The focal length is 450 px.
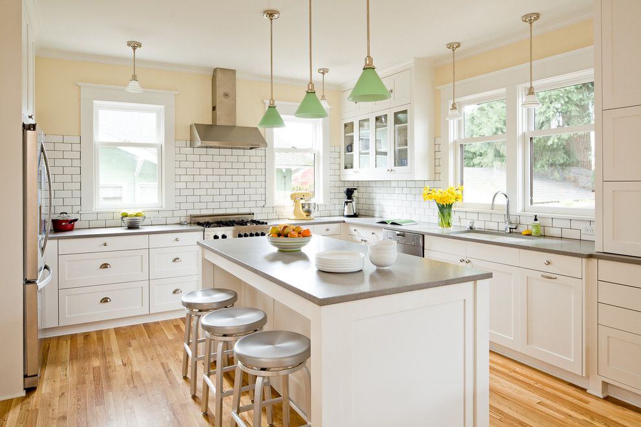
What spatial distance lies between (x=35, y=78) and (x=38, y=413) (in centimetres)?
341

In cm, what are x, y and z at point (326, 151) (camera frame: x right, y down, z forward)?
(8, -88, 629)

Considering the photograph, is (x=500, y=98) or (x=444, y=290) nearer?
(x=444, y=290)

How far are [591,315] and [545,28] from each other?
244 cm

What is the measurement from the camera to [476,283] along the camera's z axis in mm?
2229

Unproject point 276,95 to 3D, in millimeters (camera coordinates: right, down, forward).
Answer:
(-577, -1560, 5914)

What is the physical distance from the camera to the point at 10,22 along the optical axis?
9.66ft

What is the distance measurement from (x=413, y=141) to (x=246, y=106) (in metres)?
2.18

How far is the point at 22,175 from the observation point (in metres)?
3.03

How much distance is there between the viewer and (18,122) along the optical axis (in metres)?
3.00

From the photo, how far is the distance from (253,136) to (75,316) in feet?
8.91

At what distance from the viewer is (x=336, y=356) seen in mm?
1840

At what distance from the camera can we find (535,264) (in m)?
3.34

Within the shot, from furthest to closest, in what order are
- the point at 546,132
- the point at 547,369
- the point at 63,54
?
the point at 63,54, the point at 546,132, the point at 547,369

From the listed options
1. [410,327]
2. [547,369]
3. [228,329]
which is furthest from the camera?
[547,369]

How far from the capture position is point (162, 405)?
9.57 feet

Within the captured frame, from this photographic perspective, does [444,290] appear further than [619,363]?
No

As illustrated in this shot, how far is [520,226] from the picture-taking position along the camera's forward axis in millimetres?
4195

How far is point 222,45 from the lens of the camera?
4520 millimetres

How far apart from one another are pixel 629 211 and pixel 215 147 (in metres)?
4.25

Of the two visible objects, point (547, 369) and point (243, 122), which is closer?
point (547, 369)

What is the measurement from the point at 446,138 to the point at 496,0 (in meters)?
1.75

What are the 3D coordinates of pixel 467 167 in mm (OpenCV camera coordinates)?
(1583, -497, 4812)
